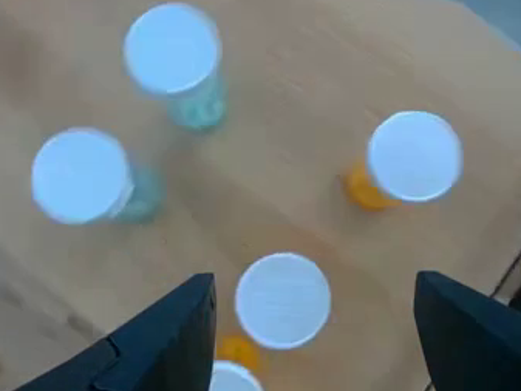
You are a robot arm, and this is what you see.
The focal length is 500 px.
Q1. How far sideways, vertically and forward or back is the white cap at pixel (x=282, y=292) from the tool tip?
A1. left 0.9 centimeters, down 1.6 centimeters and forward 2.7 centimeters

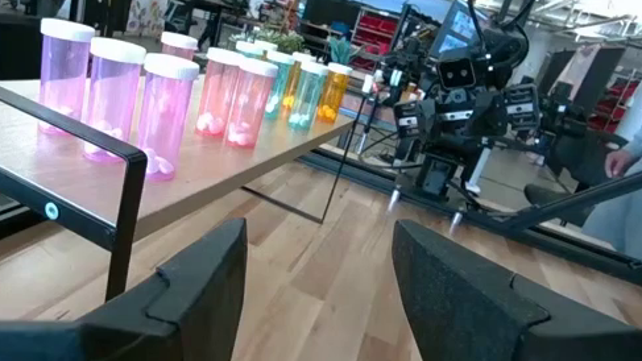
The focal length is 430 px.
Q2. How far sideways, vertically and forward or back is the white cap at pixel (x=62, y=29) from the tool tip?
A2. left 13.3 centimeters, up 4.6 centimeters and forward 14.3 centimeters

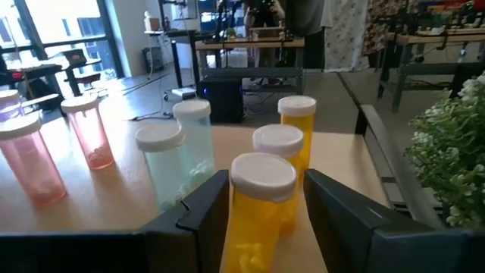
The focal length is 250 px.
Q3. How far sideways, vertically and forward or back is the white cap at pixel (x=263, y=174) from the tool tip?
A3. left 0.4 centimeters, up 1.1 centimeters and back 1.5 centimeters

